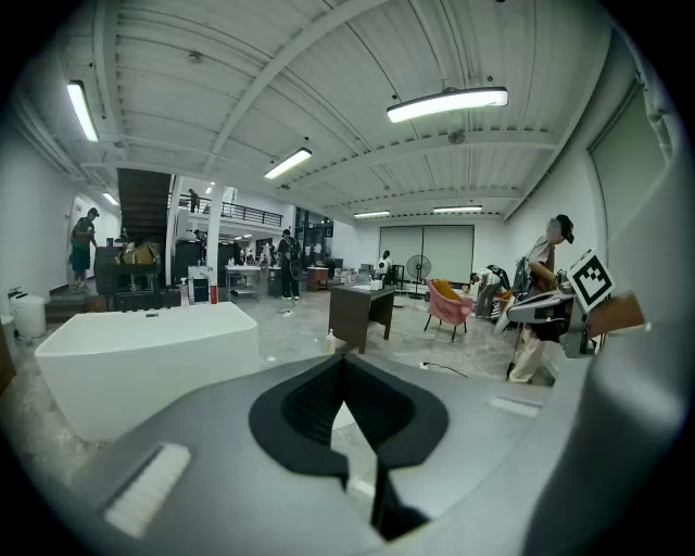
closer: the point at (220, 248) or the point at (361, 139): point at (361, 139)
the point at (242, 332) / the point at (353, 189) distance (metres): 4.13
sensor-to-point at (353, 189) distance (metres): 4.00
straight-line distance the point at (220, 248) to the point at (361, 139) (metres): 3.62
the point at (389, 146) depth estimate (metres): 2.18
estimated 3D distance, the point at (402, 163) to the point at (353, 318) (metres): 2.89
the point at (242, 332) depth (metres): 0.92
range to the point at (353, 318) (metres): 1.61
